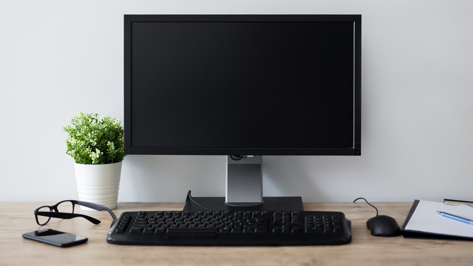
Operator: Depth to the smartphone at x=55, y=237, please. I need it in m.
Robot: 1.06 metres
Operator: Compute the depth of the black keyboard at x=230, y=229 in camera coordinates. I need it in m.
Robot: 1.06 metres
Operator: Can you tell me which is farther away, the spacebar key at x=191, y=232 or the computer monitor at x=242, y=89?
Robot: the computer monitor
